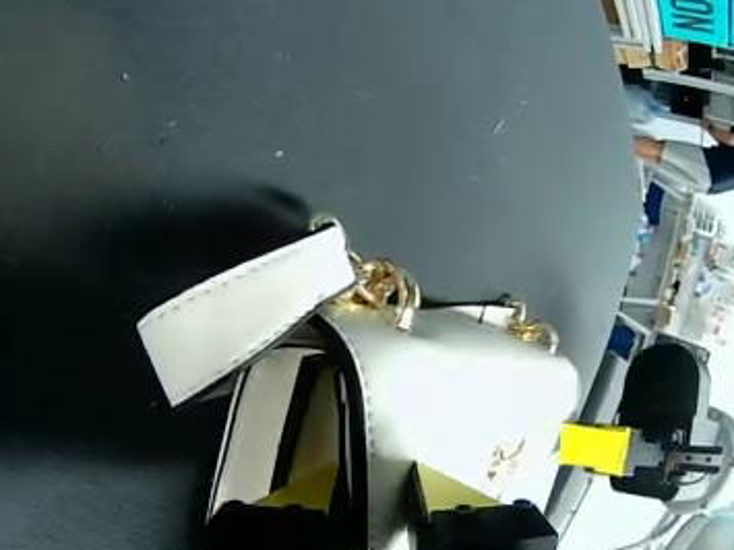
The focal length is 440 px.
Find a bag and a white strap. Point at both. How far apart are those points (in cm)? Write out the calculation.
Bag: at (362, 379), depth ≈ 10.0 cm
White strap: at (205, 331), depth ≈ 8.5 cm
Offset across the image ≈ 3.4 cm
Depth offset = 10.0 − 8.5 = 1.5 cm
Total distance = √(offset across the image² + depth offset²) = √(3.4² + 1.5²) = 3.7 cm
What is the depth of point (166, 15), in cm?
7.1
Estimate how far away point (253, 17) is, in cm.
8.6
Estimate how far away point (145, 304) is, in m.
0.092
